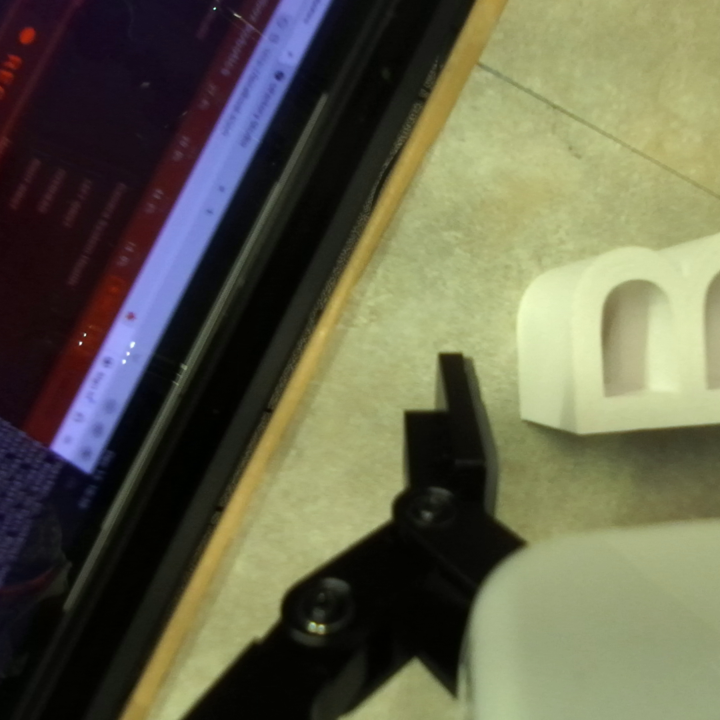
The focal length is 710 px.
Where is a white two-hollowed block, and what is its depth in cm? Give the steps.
Pixel: (564, 347)
Edges: (657, 251), (671, 426)
Apparent size = √((671 - 657)² + (426 - 251)²) = 176 px
True size ≈ 4.3 cm
Distance from the camera = focal length · true size / apparent size = 710 · 4.3 / 176 = 17.3 cm
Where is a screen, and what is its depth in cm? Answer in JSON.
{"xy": [3, 200], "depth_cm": 21.3}
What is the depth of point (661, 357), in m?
0.18
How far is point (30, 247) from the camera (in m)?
0.21
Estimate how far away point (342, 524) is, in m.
0.20
